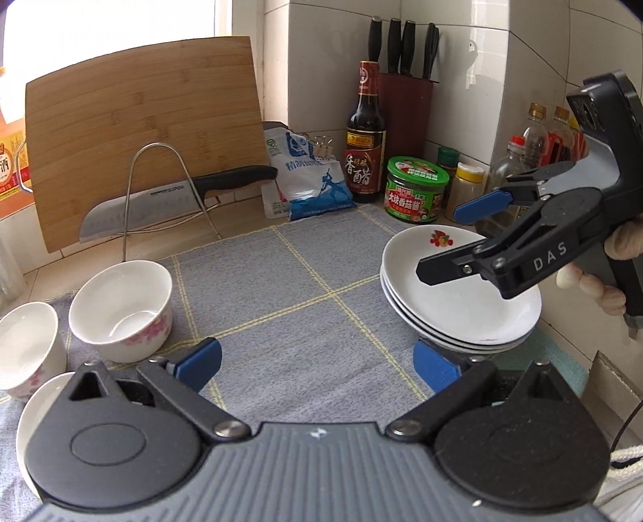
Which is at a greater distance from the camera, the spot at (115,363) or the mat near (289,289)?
the mat near (289,289)
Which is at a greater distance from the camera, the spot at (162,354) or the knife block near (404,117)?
the knife block near (404,117)
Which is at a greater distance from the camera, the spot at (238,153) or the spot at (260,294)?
the spot at (238,153)
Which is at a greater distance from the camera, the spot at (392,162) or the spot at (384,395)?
the spot at (392,162)
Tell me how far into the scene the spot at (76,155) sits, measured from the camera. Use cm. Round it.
27 centimetres
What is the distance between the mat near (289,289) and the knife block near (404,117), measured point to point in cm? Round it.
36 centimetres
